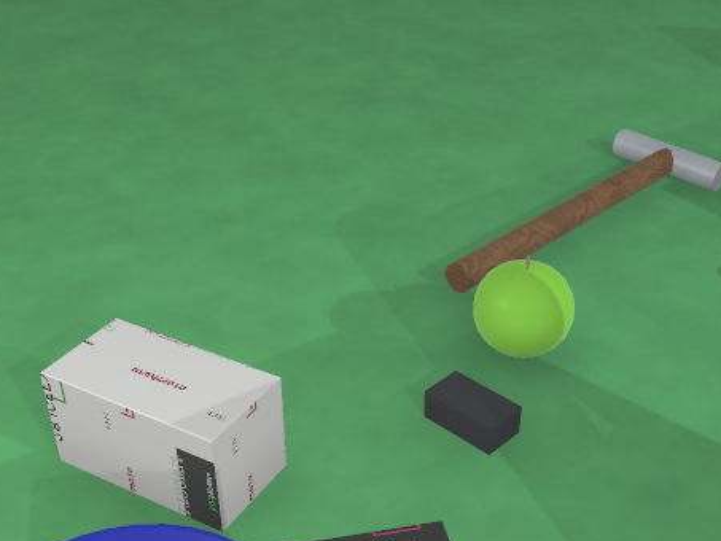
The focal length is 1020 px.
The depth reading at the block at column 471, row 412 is six hundred forty-five millimetres.
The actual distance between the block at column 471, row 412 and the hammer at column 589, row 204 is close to three hundred eight millimetres.
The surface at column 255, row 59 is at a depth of one thousand two hundred forty-six millimetres.
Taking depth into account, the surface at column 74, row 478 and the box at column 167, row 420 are one hundred four millimetres apart.
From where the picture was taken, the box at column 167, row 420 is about five hundred sixty-seven millimetres away.
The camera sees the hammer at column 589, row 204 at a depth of eight hundred eighty-four millimetres.
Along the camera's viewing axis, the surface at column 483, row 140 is one thousand forty-seven millimetres out.
